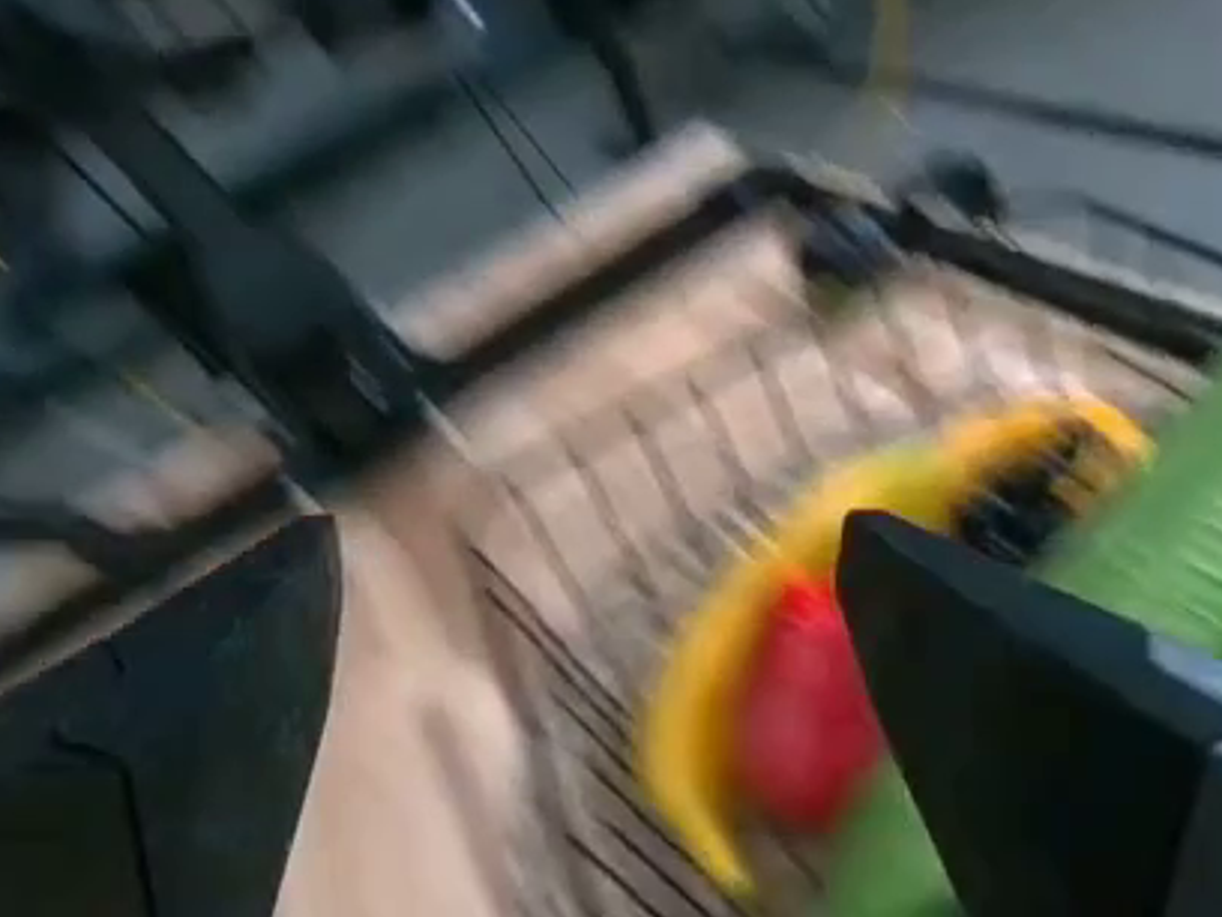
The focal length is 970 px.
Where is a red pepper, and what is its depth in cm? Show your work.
Pixel: (810, 729)
Opposite edges: (810, 579), (810, 828)
Span in pixels = 828 − 579 = 249 px
True span ≈ 8.3 cm
Depth = focal length × true span ÷ span in pixels = 970 × 8.3 ÷ 249 = 32.3 cm
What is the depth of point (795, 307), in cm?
63.3
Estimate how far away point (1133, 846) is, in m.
0.06
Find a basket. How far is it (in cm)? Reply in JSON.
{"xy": [651, 483], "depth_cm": 55.8}
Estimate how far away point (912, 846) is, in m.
0.28
